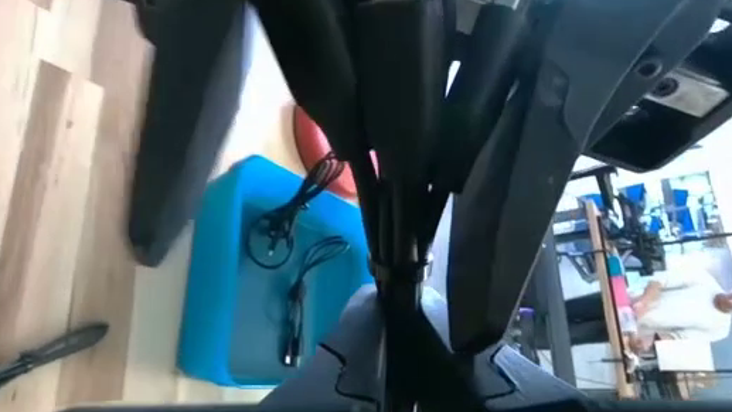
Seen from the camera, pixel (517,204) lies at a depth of 3.0 in.
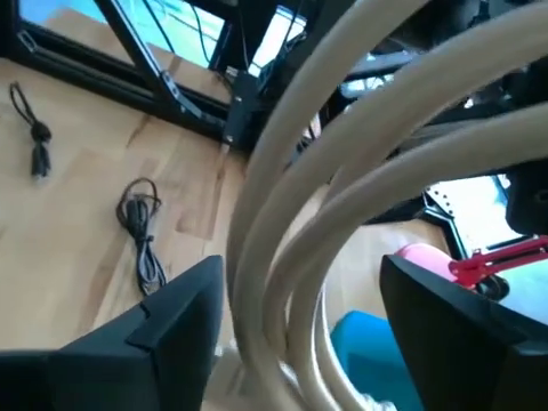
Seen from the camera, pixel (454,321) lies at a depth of 2.8 in.
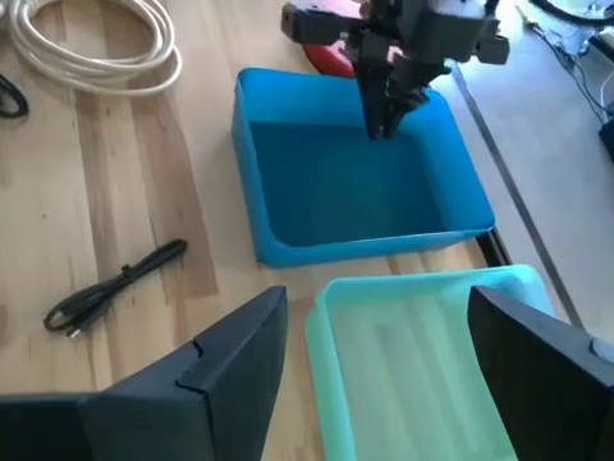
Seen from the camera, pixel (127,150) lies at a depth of 15.6 in.
